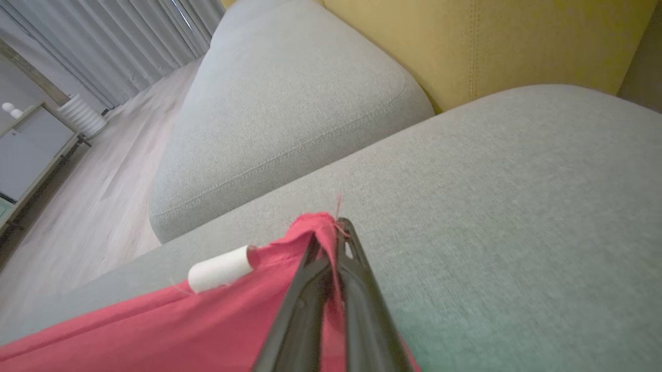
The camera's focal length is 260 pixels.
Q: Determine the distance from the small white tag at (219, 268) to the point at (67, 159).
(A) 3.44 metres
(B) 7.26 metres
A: (A) 3.44 metres
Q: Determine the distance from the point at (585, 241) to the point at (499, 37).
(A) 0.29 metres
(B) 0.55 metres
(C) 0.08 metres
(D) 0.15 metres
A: (A) 0.29 metres
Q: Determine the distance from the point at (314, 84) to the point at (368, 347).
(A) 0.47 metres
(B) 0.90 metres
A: (A) 0.47 metres
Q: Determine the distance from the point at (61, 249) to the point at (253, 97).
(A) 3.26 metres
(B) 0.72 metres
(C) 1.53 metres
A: (C) 1.53 metres
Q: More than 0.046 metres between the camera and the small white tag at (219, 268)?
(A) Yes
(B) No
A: (A) Yes
